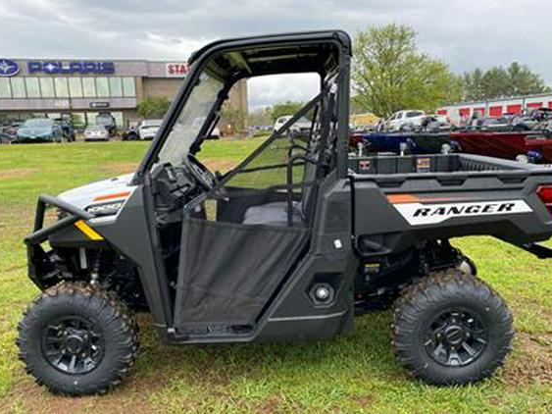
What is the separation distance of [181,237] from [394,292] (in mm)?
1413

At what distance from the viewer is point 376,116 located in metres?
43.5

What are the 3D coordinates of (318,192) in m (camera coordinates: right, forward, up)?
(0.23, 2.65, 0.08)

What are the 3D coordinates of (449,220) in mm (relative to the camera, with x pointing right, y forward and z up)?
(938, 2658, -71)

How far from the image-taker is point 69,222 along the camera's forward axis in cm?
265

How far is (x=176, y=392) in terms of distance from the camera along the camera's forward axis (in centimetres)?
283

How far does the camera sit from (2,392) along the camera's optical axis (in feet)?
9.52

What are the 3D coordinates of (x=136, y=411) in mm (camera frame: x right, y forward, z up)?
(-744, 2694, -1093)

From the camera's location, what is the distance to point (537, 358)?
10.0 feet

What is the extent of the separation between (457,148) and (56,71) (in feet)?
165

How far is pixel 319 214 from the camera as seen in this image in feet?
8.58

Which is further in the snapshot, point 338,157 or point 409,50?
point 409,50

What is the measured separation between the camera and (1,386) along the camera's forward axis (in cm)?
297

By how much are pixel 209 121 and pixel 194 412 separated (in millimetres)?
1888

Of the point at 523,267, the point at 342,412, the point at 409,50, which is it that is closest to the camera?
the point at 342,412

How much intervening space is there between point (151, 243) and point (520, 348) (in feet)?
7.92

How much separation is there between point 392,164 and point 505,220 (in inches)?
60.0

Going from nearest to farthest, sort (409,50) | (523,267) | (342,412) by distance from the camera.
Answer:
1. (342,412)
2. (523,267)
3. (409,50)

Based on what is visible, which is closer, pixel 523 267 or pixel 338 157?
pixel 338 157

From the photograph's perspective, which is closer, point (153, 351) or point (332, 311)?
point (332, 311)

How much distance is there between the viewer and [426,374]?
9.04 ft

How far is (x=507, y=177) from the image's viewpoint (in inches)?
106

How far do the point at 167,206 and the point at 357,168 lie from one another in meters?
1.89
